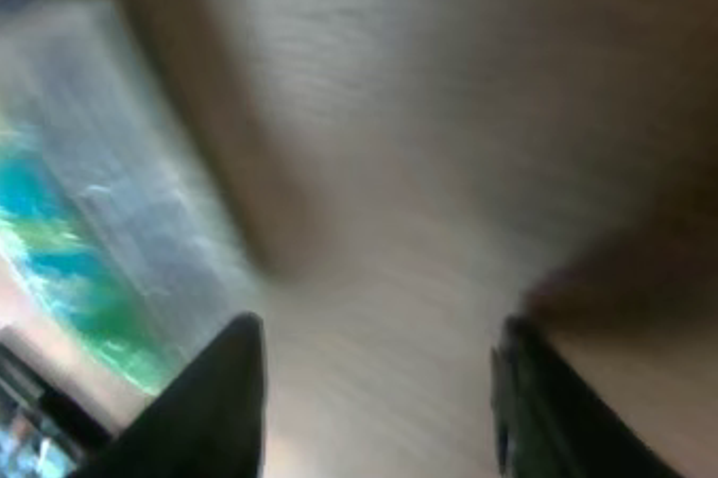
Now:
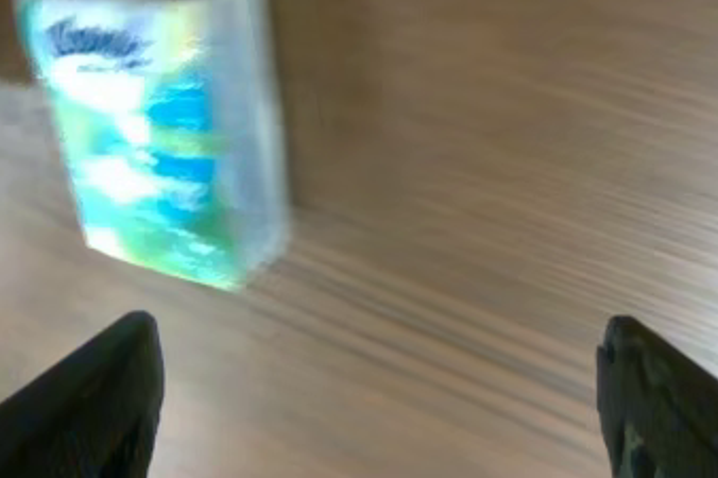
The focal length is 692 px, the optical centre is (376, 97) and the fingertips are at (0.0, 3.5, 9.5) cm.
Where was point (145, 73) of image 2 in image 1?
out of view
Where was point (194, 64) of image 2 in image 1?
[1, 140]
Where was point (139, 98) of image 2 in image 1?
out of view
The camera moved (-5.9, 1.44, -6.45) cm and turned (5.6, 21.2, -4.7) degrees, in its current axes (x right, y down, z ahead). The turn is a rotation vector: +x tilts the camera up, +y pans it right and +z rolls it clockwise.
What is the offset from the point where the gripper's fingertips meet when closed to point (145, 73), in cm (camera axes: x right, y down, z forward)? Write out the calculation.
In image 1: out of view, so can't triangulate
Depth by eye ≈ 14.8 cm
Right of the camera = (x - centre x) · depth / focal length = (145 - 376) · 14.8 / 692 = -4.9 cm
Down from the camera = (y - centre y) · depth / focal length = (73 - 97) · 14.8 / 692 = -0.5 cm
Offset = (right, down, depth) - fingertips = (-4.9, -0.5, 14.8) - (0.0, 3.5, 9.5) = (-4.9, -4.0, 5.3) cm
Is that point where the fingertips would close? no
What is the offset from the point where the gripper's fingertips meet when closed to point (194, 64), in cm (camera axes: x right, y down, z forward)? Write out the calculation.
In image 1: (1, 140)
Lens distortion: small
Without the rotation = (1, 140) rotated by (-5.6, -21.2, 4.7) degrees = (-453, 182)
Parallax in x = -453 - 194 = -647 px
Pixels from centre = -453 - 376 = -829 px
Depth = (focal length · move right - pixels from centre · move ahead) / parallax = (692 · (-5.9) - (-829) · (-6.45)) / (-647) = (-4082.8 - 5347.05) / (-647) = -9429.85 / (-647) = 14.6 cm
Right of the camera = (x - centre x) · depth / focal length = (194 - 376) · 14.6 / 692 = -3.8 cm
Down from the camera = (y - centre y) · depth / focal length = (64 - 97) · 14.6 / 692 = -0.7 cm
Offset = (right, down, depth) - fingertips = (-3.8, -0.7, 14.6) - (0.0, 3.5, 9.5) = (-3.8, -4.2, 5.1) cm
Is that point where the fingertips would close? no
